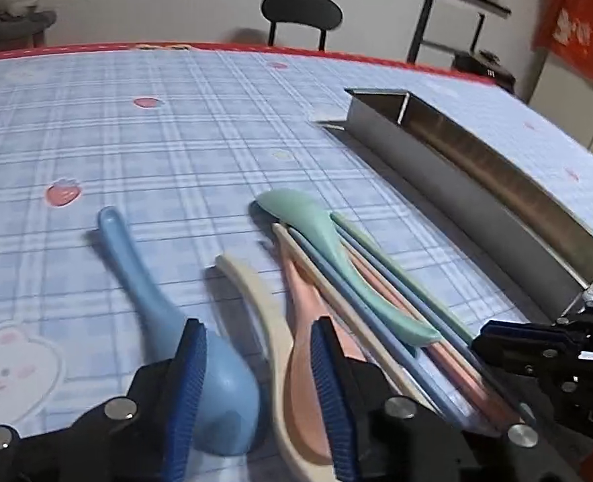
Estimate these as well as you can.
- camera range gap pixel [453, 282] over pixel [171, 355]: 10.0 centimeters
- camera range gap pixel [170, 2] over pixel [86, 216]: 85.5 centimeters
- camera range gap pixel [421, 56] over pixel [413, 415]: 152.1 centimeters
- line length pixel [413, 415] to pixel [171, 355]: 11.5 centimeters
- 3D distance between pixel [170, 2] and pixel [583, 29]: 182.7 centimeters
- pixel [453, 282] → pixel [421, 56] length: 162.6 centimeters
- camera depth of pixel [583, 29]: 142.7 centimeters
